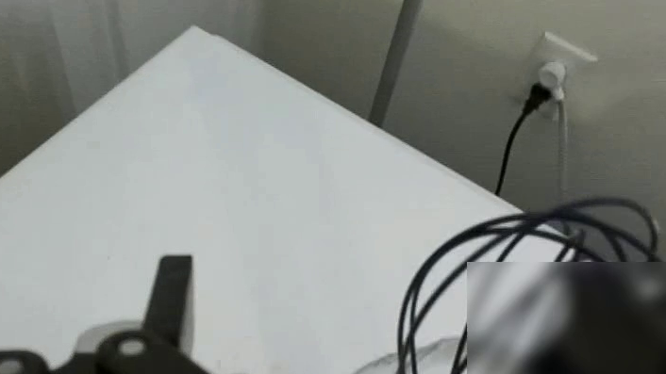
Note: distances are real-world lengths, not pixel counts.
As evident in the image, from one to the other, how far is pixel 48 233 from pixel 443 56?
0.680 meters

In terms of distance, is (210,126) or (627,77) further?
(627,77)

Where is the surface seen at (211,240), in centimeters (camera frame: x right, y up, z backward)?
(-8.2, -3.6, -45.9)

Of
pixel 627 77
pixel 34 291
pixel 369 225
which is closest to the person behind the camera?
pixel 34 291

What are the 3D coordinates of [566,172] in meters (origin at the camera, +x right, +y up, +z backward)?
(0.319, 0.019, -0.997)

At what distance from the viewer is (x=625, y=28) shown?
818 millimetres

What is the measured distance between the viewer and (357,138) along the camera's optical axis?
20.85 inches

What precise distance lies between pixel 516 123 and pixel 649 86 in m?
0.175

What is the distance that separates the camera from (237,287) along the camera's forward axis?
0.440 meters

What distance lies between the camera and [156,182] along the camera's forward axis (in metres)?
0.481

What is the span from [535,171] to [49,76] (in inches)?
26.52

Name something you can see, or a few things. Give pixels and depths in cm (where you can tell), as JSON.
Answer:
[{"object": "white table", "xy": [259, 173], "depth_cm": 49.8}, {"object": "whisk", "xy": [404, 333]}]

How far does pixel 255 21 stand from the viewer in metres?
1.129

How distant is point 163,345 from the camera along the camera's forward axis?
0.113 meters

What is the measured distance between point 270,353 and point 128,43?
572 millimetres

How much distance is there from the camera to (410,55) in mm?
1023

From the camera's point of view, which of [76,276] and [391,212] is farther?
[391,212]

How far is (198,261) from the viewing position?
0.448 meters
